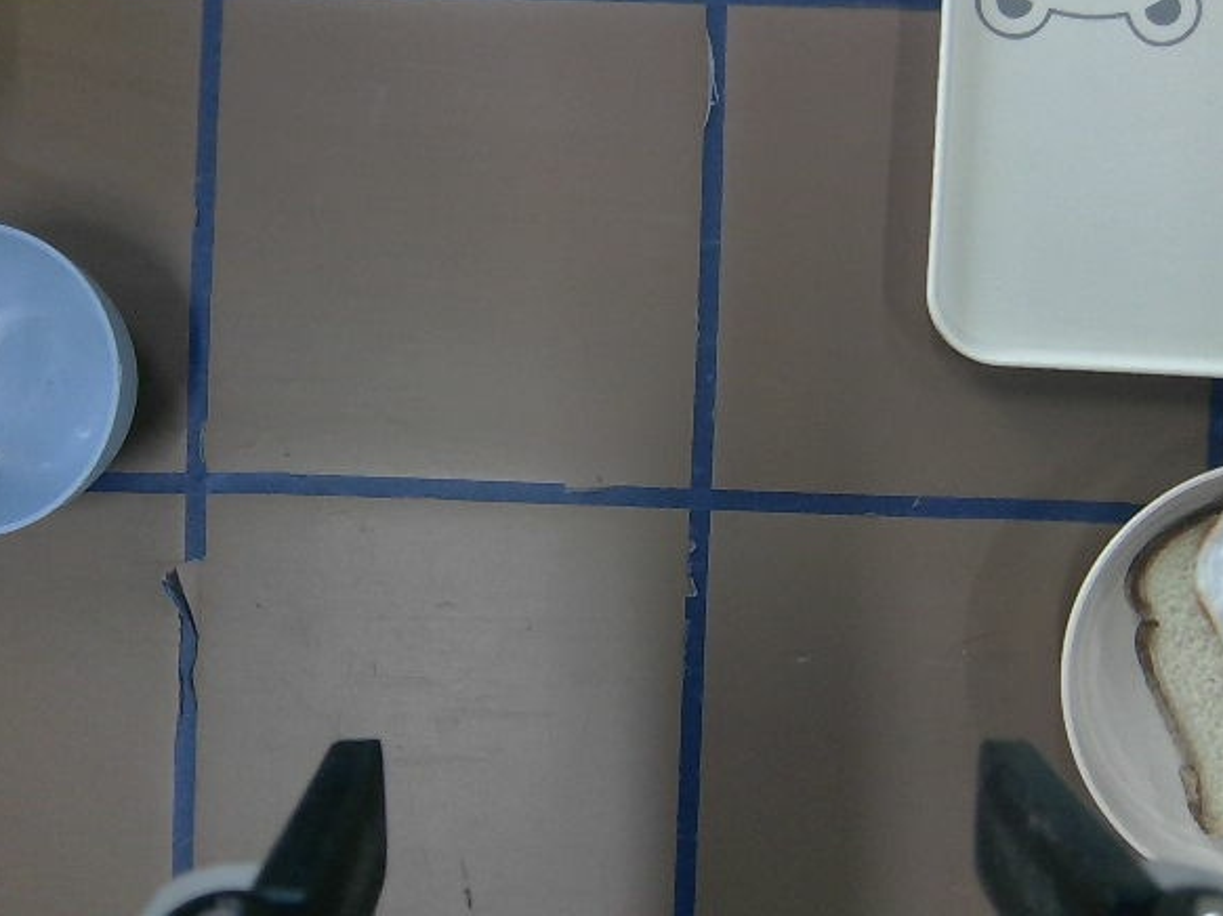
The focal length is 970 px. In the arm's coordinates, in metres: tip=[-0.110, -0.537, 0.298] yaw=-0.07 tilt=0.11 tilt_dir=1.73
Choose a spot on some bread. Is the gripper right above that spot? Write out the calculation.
Bread: at (1211, 694)
Spot straight below the gripper: (641, 537)
Gap right in the picture: about 0.259 m
Gap up in the picture: about -0.070 m
Picture right, in the arm's axes = (cos(yaw), sin(yaw)) = (cos(-0.07), sin(-0.07)) = (0.998, -0.070)
Picture up, in the arm's axes = (-sin(yaw), cos(yaw)) = (0.070, 0.998)
Move = gap right * picture right + gap up * picture up = 0.259 * (0.998, -0.070) + (-0.070) * (0.070, 0.998) = (0.254, -0.088) m
Goal = tip + move = (-0.110, -0.537) + (0.254, -0.088) = (0.144, -0.625) m
Length of the move = sqrt(0.254^2 + (-0.088)^2) = 0.269 m
Lined up (within 0.02 m)? 0.269 >= 0.02, so no
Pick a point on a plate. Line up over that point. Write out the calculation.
Plate: at (1123, 746)
Spot straight below the gripper: (641, 537)
Gap right in the picture: about 0.223 m
Gap up in the picture: about -0.098 m
Picture right, in the arm's axes = (cos(yaw), sin(yaw)) = (cos(-0.07), sin(-0.07)) = (0.998, -0.070)
Picture up, in the arm's axes = (-sin(yaw), cos(yaw)) = (0.070, 0.998)
Move = gap right * picture right + gap up * picture up = 0.223 * (0.998, -0.070) + (-0.098) * (0.070, 0.998) = (0.216, -0.113) m
Goal = tip + move = (-0.110, -0.537) + (0.216, -0.113) = (0.106, -0.650) m
Length of the move = sqrt(0.216^2 + (-0.113)^2) = 0.244 m
Lined up already (within 0.02 m)? 0.244 >= 0.02, so no
